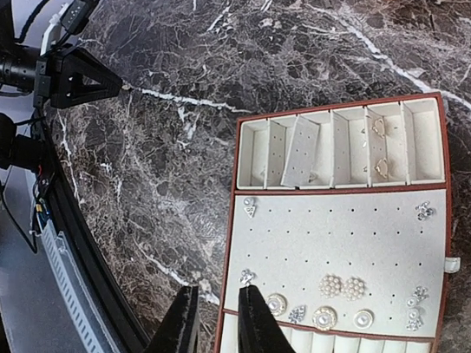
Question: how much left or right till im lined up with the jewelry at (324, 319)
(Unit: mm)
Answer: 65 to the right

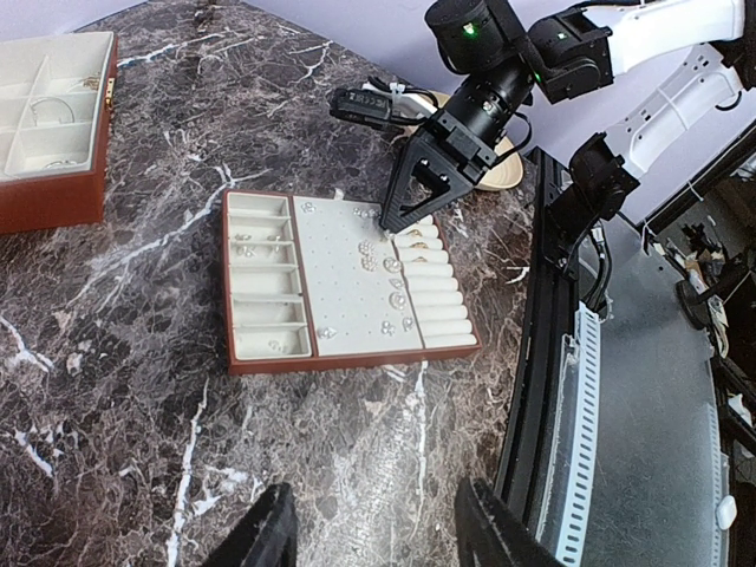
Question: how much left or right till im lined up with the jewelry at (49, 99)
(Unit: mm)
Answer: 313 to the left

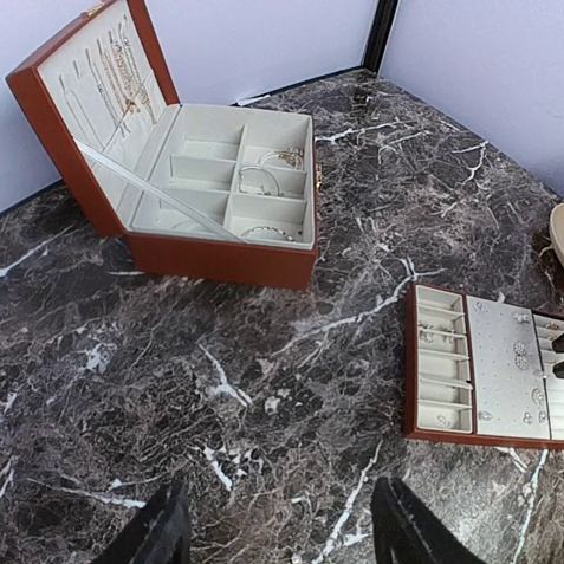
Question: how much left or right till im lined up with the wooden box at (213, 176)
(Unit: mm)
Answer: 75 to the left

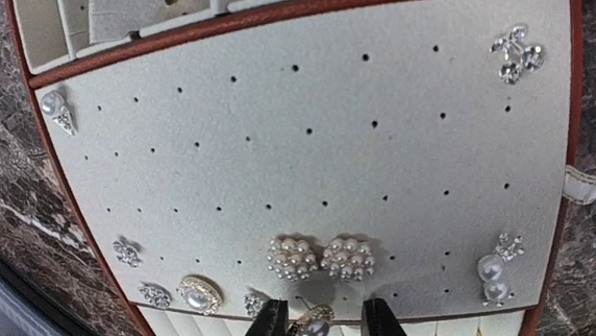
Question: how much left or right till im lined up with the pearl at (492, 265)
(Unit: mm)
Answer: 42 to the right

